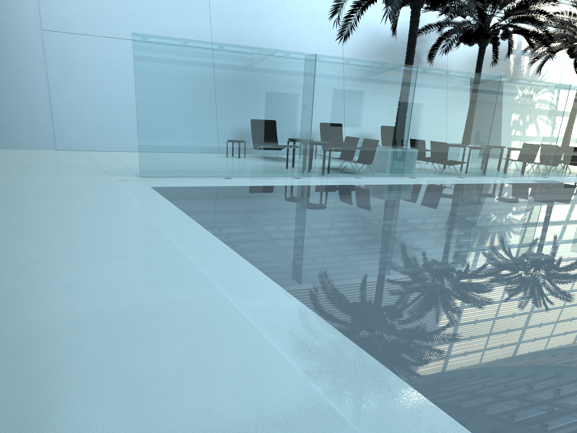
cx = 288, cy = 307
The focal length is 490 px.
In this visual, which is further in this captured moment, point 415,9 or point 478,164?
point 478,164

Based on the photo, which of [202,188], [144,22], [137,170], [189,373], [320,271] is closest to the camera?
[189,373]

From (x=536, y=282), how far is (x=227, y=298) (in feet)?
10.5

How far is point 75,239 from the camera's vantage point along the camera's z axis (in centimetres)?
536

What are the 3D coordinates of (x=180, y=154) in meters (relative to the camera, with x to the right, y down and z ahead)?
(-2.29, -3.23, 10.36)

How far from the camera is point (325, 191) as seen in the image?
10.0 m

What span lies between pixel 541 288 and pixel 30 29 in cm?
1536

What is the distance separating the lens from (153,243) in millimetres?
5378

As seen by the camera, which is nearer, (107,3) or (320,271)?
(320,271)

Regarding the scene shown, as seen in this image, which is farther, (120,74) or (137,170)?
(120,74)

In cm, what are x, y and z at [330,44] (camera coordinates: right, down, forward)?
(152, -956, 1782)

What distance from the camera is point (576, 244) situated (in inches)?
263

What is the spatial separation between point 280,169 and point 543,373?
925 centimetres

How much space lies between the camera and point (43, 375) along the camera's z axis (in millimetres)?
2702

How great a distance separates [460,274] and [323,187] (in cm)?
604

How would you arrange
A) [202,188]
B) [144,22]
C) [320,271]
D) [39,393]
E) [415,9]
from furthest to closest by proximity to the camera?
[144,22] > [415,9] > [202,188] > [320,271] > [39,393]

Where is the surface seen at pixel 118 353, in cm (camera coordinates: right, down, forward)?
(-103, 28, 298)

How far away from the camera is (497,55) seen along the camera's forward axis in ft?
63.6

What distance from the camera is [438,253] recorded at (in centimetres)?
585

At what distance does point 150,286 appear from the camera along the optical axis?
13.5ft

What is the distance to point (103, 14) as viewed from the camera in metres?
14.6

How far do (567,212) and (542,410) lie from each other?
7.95m

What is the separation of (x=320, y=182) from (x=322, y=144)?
1.10 m
